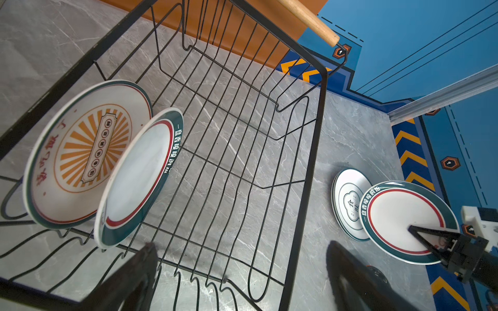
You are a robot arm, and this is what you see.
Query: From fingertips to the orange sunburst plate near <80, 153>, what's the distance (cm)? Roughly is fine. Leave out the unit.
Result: 21
